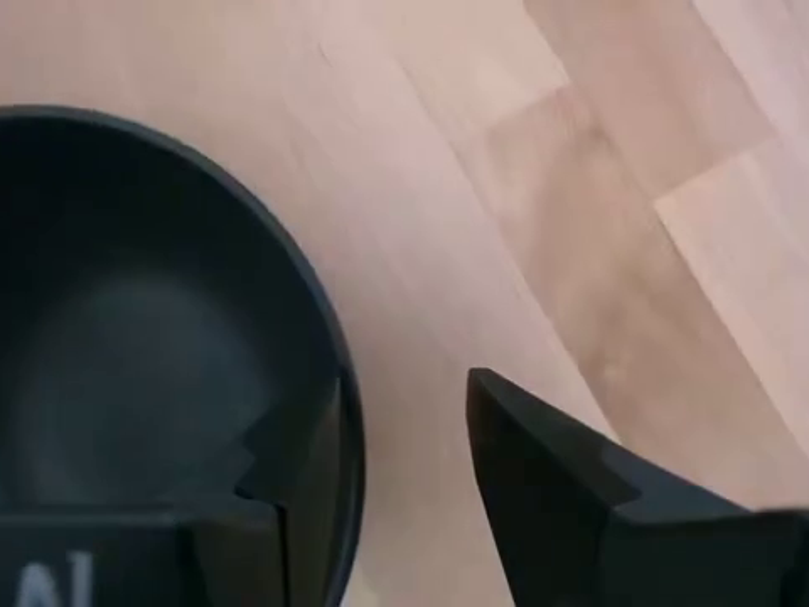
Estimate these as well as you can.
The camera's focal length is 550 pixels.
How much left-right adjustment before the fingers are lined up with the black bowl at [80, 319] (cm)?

The TCP must translate sideways to align with the black bowl, by 9.1 cm to the left.

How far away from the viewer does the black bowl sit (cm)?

As far as I can tell, the black bowl is 15.6 cm from the camera.

